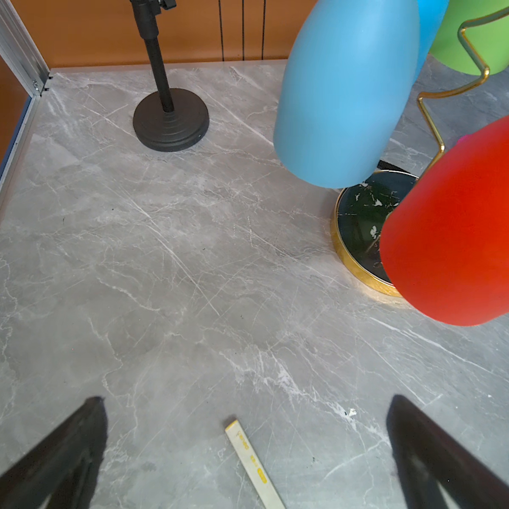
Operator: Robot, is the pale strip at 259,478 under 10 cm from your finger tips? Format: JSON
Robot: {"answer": false}
